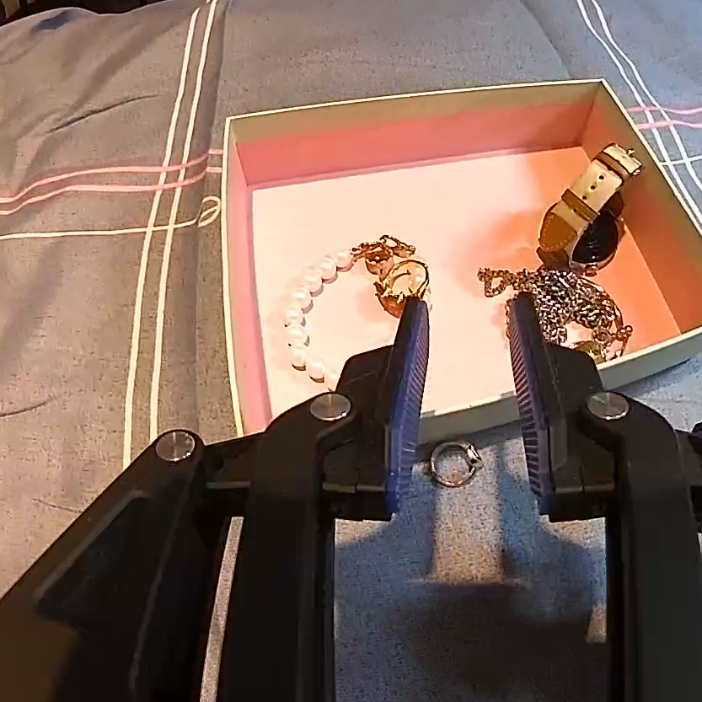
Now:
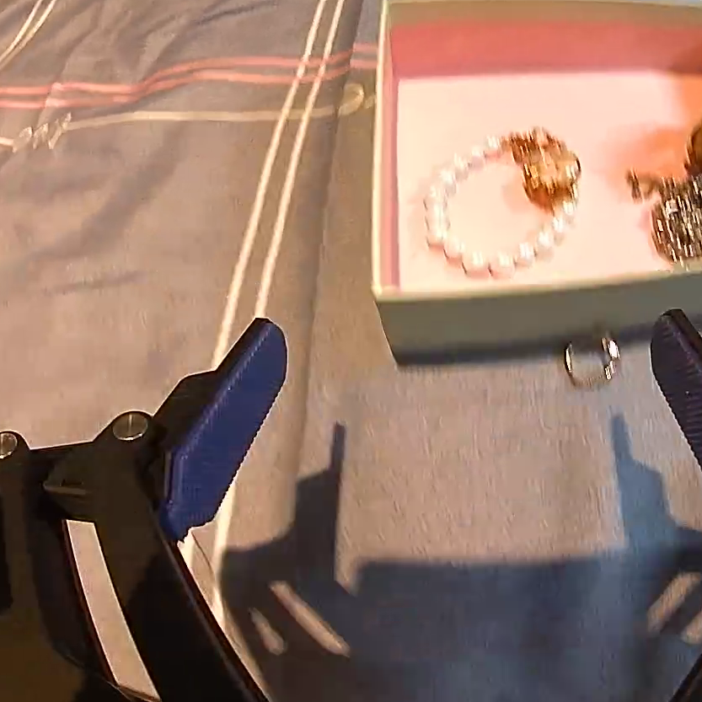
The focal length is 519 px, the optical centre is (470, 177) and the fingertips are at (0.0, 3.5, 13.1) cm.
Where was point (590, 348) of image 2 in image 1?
[452, 451]
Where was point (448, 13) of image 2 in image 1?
[293, 122]
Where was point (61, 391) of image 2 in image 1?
out of view
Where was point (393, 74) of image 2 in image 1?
[245, 186]
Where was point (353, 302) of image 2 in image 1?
[230, 424]
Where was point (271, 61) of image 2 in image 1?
[135, 168]
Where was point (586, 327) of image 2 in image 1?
[445, 435]
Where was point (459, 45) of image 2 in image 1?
[308, 150]
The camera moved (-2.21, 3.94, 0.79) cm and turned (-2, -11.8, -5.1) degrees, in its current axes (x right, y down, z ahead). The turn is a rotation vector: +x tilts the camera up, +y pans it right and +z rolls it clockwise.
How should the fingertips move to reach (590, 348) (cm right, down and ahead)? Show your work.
Match in image 1: (452, 451)
Lens distortion: too large to triangulate
Depth by eye ~ 18.0 cm
Right of the camera ~ 4.4 cm
Down from the camera ~ 6.3 cm
Offset = (right, down, depth) - fingertips = (4.4, 6.3, 18.0) - (0.0, 3.5, 13.1) = (4.4, 2.8, 4.9) cm
Between the fingers? no
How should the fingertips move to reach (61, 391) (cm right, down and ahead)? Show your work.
Match in image 1: out of view, so can't triangulate
Depth by eye ~ 15.6 cm
Right of the camera ~ -17.6 cm
Down from the camera ~ 9.2 cm
Offset = (right, down, depth) - fingertips = (-17.6, 9.2, 15.6) - (0.0, 3.5, 13.1) = (-17.6, 5.7, 2.5) cm
Between the fingers? no
